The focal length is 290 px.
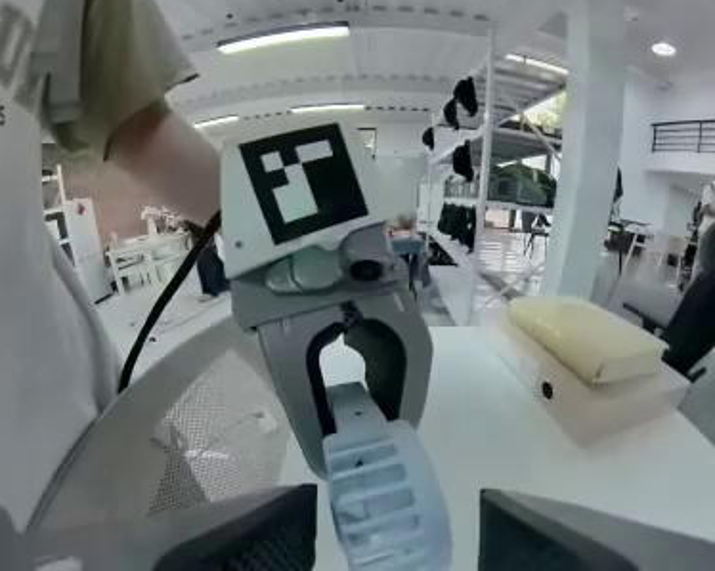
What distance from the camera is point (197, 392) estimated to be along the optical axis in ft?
0.890

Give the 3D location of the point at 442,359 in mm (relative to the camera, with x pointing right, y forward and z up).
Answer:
(145, 463, -125)

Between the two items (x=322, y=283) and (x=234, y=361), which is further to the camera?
(x=234, y=361)

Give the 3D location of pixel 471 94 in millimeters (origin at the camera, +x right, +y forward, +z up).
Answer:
(641, 1583, 1202)

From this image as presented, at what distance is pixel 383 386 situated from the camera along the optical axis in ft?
0.632

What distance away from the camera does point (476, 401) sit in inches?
13.92

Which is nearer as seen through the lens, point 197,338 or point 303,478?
point 303,478

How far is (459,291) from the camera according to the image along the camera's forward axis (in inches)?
106.95

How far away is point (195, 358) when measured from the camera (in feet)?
0.958

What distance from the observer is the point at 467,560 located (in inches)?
6.18

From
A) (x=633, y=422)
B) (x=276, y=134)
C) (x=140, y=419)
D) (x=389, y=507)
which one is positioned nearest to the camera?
(x=389, y=507)

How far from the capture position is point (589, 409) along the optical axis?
24.8 centimetres

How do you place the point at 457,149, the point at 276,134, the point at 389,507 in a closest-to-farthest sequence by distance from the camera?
1. the point at 389,507
2. the point at 276,134
3. the point at 457,149

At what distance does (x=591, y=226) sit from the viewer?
4.156 feet

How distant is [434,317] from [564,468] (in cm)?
227.2

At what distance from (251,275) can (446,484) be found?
26.4 centimetres

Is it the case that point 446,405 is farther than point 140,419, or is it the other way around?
point 446,405

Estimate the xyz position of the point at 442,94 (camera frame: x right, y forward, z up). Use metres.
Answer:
(1.200, 4.111, 3.022)

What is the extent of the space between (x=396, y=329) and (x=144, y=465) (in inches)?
9.10

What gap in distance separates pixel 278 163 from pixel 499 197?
181.3 centimetres

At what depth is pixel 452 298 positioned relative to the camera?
8.171 ft

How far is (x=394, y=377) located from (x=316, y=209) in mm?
111

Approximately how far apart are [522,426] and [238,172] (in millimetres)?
385
